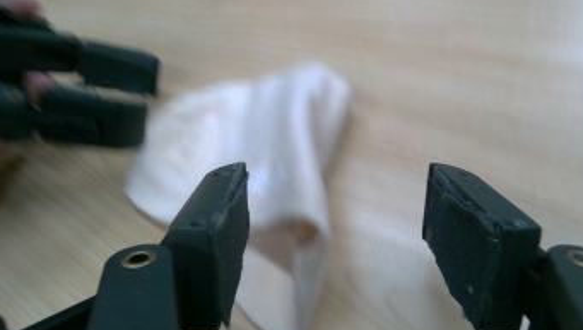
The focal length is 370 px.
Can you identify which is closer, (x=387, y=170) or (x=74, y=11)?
(x=387, y=170)

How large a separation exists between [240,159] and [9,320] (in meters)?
0.124

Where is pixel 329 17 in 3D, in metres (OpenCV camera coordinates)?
(0.022, -0.086, 0.218)

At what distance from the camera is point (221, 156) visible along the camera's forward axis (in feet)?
0.582

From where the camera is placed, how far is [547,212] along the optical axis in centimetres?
12.1

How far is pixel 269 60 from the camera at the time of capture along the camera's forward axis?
213mm

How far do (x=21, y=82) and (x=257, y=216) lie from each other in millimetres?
145

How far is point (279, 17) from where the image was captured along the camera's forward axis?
0.766ft

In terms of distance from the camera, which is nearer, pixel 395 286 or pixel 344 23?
pixel 395 286

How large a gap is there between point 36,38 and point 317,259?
17.3 centimetres

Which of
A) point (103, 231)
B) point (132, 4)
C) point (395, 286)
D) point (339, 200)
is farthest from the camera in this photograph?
point (132, 4)

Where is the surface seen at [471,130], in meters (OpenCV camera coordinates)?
(0.073, -0.014, 0.147)

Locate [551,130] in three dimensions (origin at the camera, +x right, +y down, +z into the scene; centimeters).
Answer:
(9.9, -1.3, 13.6)

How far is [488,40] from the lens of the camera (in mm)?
171

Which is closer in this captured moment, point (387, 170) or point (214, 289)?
point (214, 289)

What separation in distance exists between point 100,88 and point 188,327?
176 mm

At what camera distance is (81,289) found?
16.5 centimetres

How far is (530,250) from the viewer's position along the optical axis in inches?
2.61

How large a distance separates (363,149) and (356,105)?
26 mm

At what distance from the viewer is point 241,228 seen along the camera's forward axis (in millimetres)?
89

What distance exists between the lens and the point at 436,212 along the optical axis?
90 millimetres

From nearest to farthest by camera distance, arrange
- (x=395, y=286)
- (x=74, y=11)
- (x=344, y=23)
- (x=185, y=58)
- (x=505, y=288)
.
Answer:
(x=505, y=288) → (x=395, y=286) → (x=344, y=23) → (x=185, y=58) → (x=74, y=11)

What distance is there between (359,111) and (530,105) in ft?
0.228
